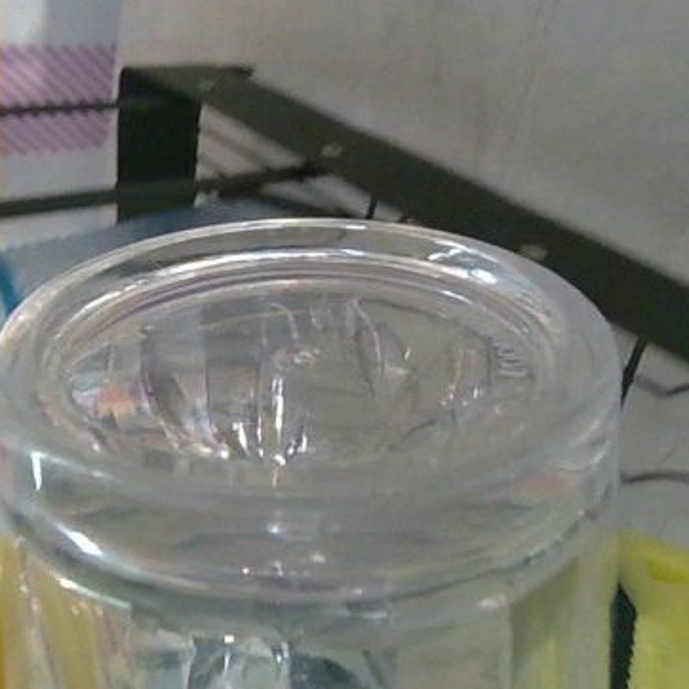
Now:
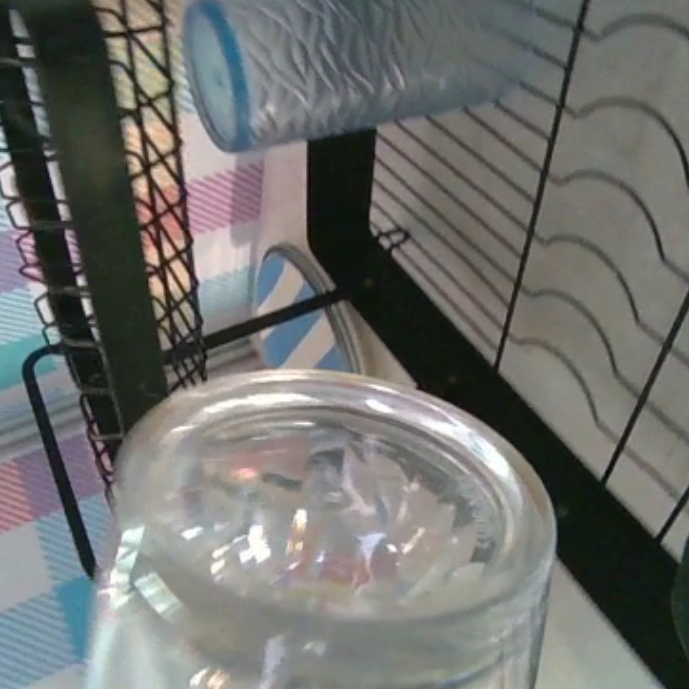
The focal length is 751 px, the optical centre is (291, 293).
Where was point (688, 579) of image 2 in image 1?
on the gripper
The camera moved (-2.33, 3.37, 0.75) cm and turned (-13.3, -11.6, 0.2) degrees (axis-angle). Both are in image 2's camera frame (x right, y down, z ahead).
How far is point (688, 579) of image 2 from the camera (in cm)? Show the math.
Match in image 1: it moves with the camera, so can't triangulate
Depth by eye ≈ 9.0 cm
